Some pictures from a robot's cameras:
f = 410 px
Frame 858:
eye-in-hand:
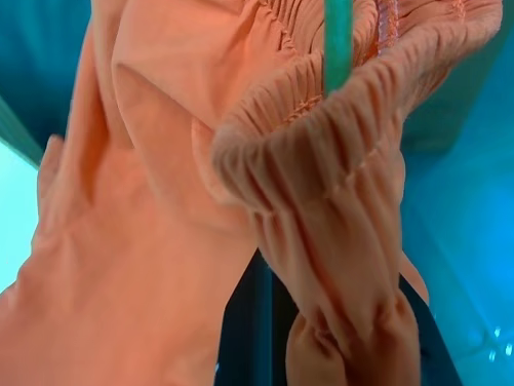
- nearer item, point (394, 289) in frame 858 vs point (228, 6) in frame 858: Point (394, 289) in frame 858
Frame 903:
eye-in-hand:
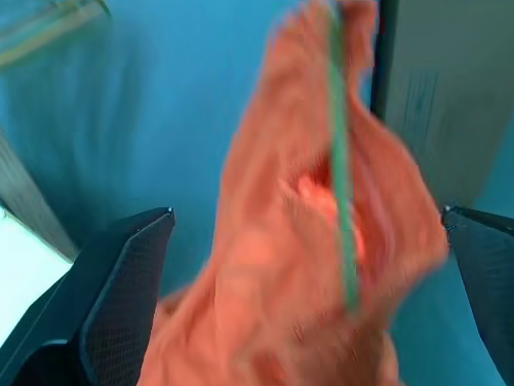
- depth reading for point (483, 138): 841mm
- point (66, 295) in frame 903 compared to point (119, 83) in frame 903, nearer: Point (66, 295) in frame 903
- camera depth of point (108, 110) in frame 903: 591mm
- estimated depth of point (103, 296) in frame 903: 67mm
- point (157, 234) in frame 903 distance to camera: 95mm
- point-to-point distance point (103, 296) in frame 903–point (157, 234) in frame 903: 29mm
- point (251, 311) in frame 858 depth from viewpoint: 66mm
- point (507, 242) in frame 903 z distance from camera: 79mm
